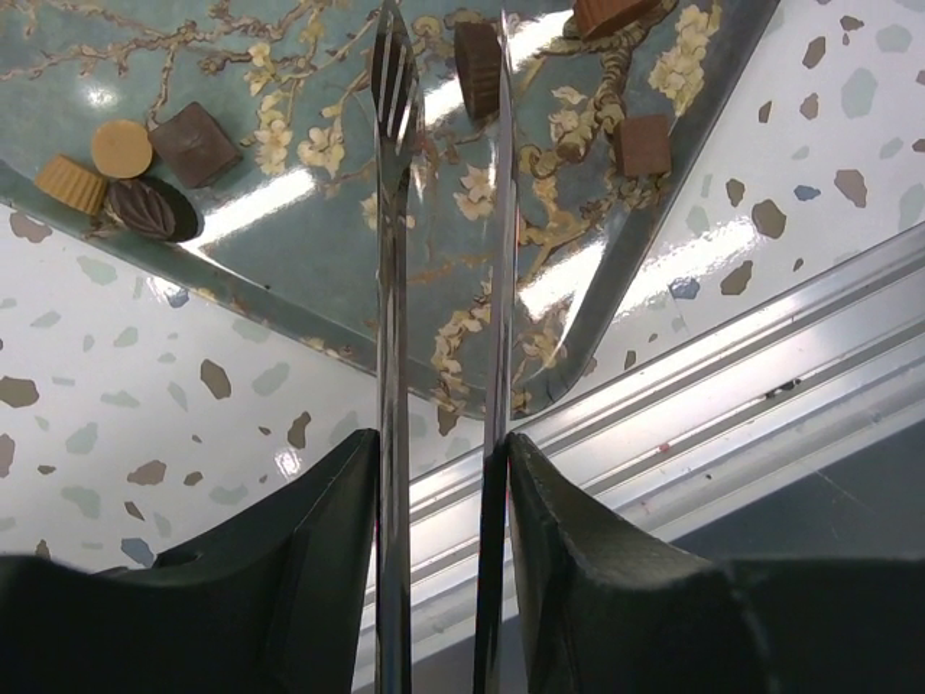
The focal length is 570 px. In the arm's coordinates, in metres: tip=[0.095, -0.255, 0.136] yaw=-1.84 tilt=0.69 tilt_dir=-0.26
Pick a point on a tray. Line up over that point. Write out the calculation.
Tray: at (289, 246)
Spot straight below the gripper: (453, 365)
Offset right in the picture ≈ -0.074 m
Offset up in the picture ≈ 0.055 m
Picture right, in the arm's axes = (cos(yaw), sin(yaw)) = (cos(-1.84), sin(-1.84)) = (-0.266, -0.964)
Picture up, in the arm's axes = (-sin(yaw), cos(yaw)) = (0.964, -0.266)
Move = offset right · picture right + offset up · picture up = -0.074 · (-0.266, -0.964) + 0.055 · (0.964, -0.266) = (0.073, 0.057) m
New position = tip + move = (0.095, -0.255) + (0.073, 0.057) = (0.168, -0.198) m
Length of the move = √(0.073² + 0.057²) = 0.093 m
Lined up already (within 0.02 m)? 0.093 ≥ 0.02, so no
